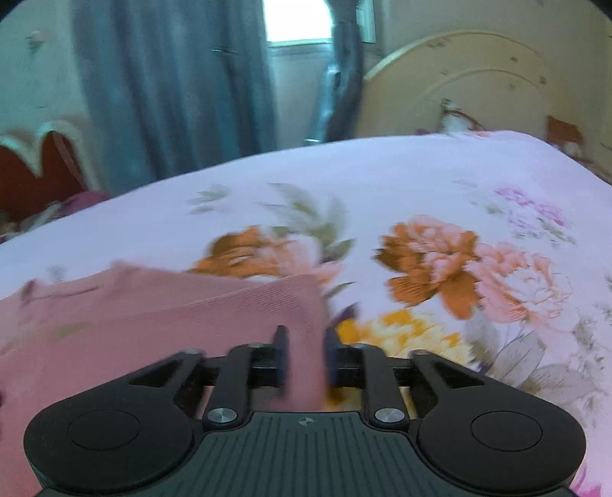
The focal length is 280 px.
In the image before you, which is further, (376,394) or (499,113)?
(499,113)

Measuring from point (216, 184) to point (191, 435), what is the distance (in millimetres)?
335

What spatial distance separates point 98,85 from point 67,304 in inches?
46.48

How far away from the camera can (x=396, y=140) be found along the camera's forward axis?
41.1 cm

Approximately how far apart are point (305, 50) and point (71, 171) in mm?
1259

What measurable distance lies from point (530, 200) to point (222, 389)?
1.222ft

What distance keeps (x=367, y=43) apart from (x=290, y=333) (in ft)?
4.282

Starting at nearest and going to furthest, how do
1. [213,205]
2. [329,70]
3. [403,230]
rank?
[403,230], [213,205], [329,70]

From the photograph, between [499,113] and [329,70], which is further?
[499,113]

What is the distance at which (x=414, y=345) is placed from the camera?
6.39 inches

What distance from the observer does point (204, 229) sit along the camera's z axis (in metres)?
0.276

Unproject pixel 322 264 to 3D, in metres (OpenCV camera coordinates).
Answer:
(0.013, 0.000, 0.224)

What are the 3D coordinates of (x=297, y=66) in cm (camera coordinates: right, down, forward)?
(-3.5, -83.7, 99.7)

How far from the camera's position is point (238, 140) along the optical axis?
106.2cm

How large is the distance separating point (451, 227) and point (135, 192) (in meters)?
0.428

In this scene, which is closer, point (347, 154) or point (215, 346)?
point (215, 346)

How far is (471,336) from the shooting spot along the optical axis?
158 millimetres

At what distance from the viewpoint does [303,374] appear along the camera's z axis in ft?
0.459

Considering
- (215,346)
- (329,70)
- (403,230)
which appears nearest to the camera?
(215,346)

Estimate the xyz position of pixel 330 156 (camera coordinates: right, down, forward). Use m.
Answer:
(0.033, -0.149, 0.374)

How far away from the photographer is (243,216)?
28.2 cm

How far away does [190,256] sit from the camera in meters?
0.249

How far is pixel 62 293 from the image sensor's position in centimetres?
22.2
